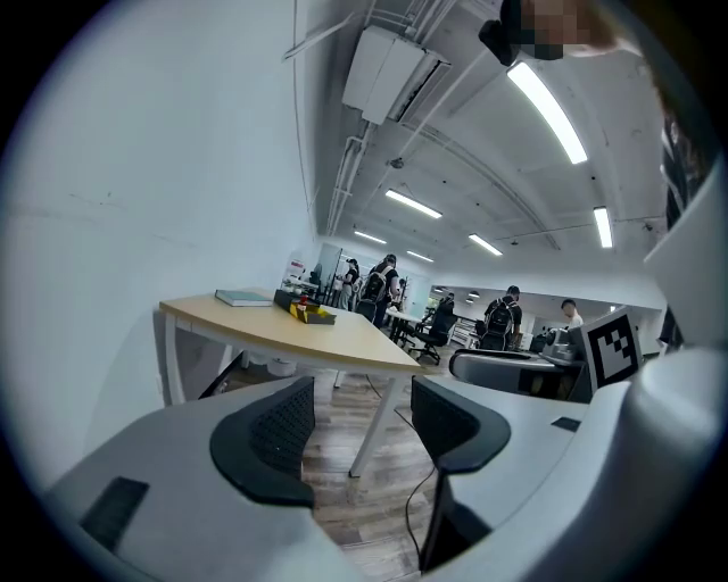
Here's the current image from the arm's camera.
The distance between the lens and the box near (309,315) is 82 centimeters.
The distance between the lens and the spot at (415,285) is 546 centimeters.
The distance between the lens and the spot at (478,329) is 407 centimeters.
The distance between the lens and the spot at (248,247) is 116 centimeters.
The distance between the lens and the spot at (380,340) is 91 centimeters.
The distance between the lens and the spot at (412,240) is 588 centimeters.
